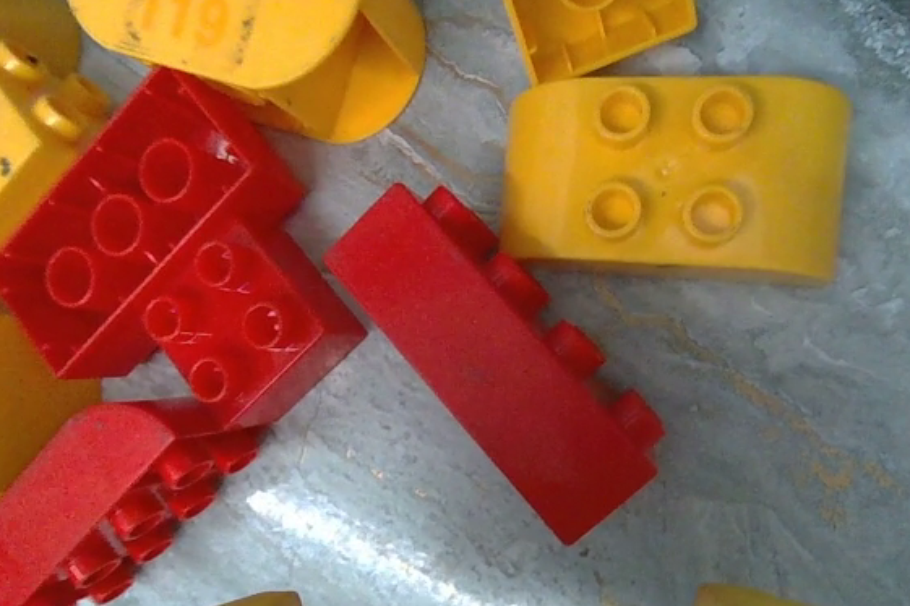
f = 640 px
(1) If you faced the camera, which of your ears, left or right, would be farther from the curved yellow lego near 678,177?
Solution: right
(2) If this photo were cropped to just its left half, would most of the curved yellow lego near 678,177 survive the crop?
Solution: no
